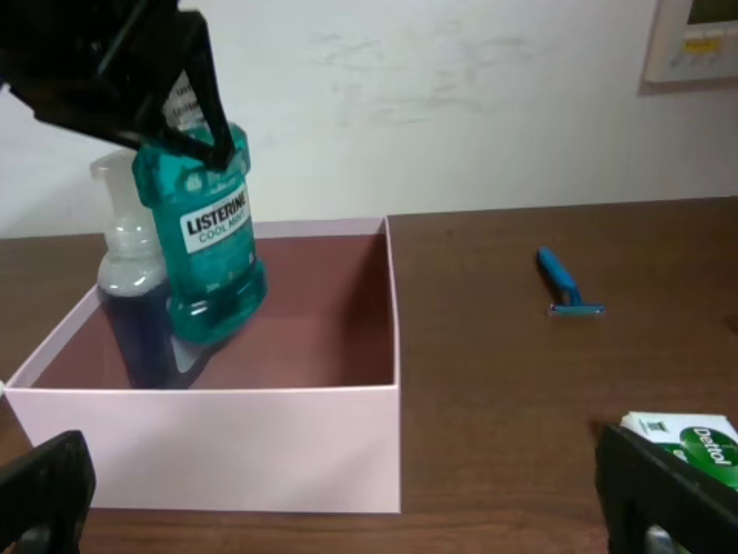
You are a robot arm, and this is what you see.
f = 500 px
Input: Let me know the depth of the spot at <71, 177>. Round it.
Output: ~0.58 metres
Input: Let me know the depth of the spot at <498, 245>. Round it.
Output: ~0.54 metres
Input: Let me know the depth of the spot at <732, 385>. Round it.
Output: ~0.35 metres
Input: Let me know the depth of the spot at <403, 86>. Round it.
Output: ~0.55 metres
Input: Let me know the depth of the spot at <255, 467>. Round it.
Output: ~0.25 metres
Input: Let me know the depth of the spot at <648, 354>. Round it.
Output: ~0.38 metres
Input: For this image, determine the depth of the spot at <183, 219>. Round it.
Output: ~0.27 metres
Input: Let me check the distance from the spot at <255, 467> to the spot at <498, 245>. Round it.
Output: ~0.38 metres
